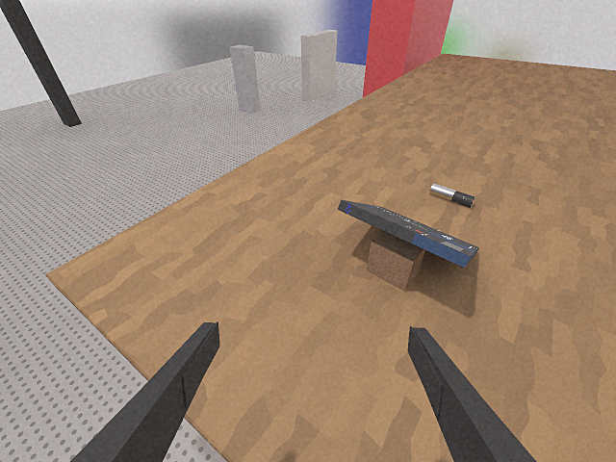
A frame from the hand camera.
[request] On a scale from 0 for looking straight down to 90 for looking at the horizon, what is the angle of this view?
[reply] 50°
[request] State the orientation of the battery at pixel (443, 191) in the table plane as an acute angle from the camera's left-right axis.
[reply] 39°
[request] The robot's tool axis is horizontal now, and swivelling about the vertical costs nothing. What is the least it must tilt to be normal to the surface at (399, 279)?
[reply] 0°
